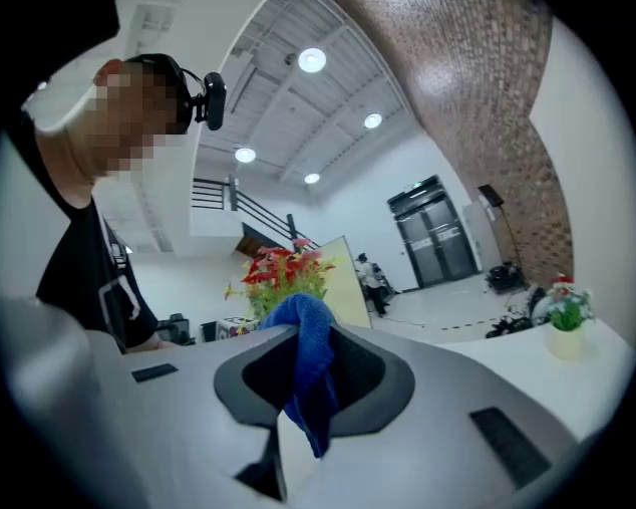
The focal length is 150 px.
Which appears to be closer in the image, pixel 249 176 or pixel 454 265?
pixel 454 265

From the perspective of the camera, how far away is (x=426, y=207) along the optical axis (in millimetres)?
4070

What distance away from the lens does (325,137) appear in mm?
4689

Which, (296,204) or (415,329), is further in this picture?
(296,204)

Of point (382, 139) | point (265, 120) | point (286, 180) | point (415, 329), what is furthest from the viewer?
point (286, 180)

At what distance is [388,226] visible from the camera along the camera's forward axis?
4.894 m

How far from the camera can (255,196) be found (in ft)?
16.225

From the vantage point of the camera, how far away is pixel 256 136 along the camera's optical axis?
3.799 m

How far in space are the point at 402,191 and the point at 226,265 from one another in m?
5.951

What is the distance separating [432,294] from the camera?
341.4 cm

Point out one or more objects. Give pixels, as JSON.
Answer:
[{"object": "cloth", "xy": [311, 368]}]

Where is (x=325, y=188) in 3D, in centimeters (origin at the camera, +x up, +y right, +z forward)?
(302.7, 34.3, 656.6)

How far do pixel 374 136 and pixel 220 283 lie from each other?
23.864 feet

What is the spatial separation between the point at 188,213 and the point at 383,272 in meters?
5.486

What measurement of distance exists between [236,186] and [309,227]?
3.380 meters

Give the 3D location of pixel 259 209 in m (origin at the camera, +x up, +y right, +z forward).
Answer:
(1.329, -1.734, 4.202)

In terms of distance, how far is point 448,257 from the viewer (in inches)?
146.55

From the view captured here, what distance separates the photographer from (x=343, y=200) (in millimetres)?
5997
